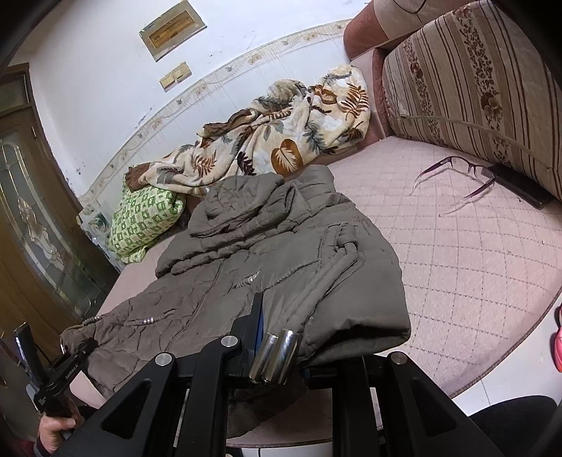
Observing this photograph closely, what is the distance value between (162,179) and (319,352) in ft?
2.89

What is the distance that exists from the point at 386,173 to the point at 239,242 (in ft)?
1.22

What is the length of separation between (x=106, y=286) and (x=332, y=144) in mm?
1522

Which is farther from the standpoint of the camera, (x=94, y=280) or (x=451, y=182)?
(x=94, y=280)

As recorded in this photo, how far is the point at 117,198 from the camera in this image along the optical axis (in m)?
1.11

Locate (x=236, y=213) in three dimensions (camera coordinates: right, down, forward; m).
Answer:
(-0.086, -0.061, 0.442)

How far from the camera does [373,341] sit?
0.214 ft

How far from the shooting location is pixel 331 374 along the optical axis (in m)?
0.07

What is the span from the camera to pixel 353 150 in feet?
2.23

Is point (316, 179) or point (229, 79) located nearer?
point (316, 179)

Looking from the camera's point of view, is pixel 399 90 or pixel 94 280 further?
pixel 94 280

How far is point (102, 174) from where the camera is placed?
3.337 ft

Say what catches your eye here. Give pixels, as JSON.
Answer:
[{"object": "dark remote", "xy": [520, 184]}, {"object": "jacket", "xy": [266, 261]}, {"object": "striped cushion", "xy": [474, 88]}]

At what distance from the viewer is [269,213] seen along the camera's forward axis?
1.358ft

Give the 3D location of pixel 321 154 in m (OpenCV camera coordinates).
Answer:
(0.149, -0.297, 0.670)

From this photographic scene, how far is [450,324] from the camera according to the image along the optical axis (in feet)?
0.50

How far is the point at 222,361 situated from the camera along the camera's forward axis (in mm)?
67
